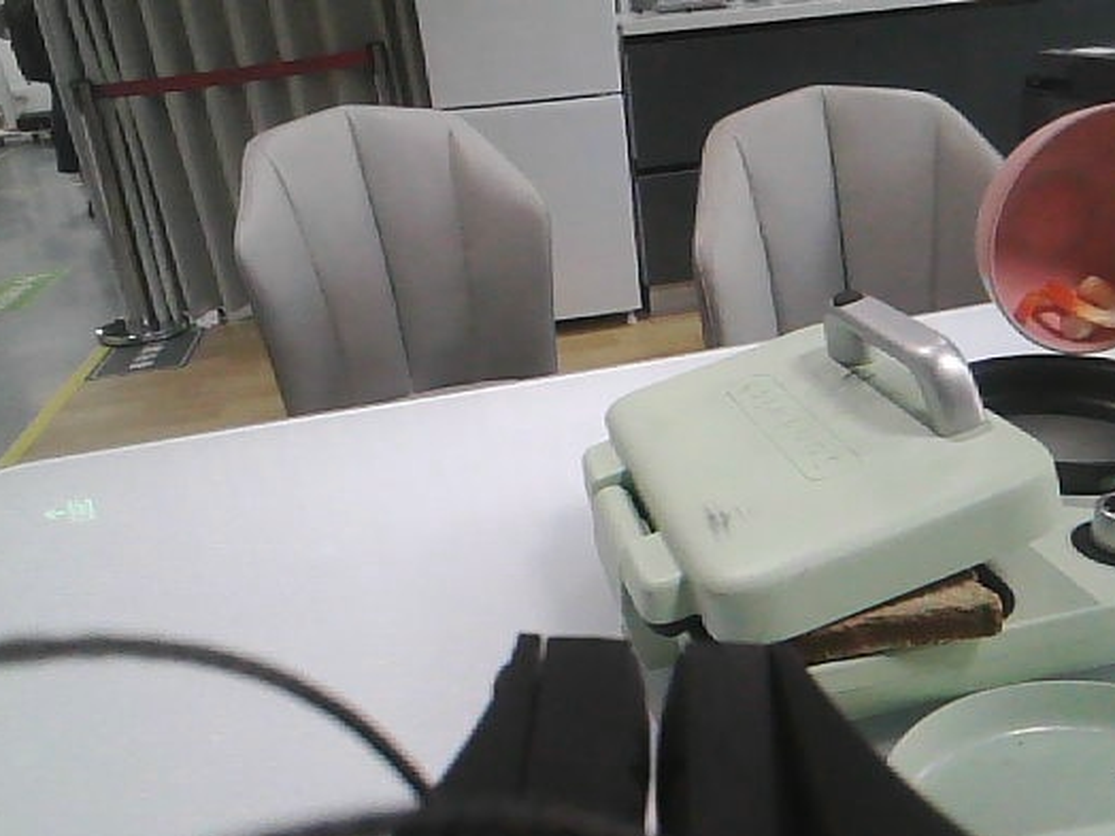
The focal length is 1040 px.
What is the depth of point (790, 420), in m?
0.534
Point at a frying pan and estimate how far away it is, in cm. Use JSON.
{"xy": [1105, 413], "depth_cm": 65.3}
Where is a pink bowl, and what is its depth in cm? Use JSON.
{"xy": [1067, 218], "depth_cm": 60.4}
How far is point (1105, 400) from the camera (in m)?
0.664
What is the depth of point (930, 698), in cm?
46.9
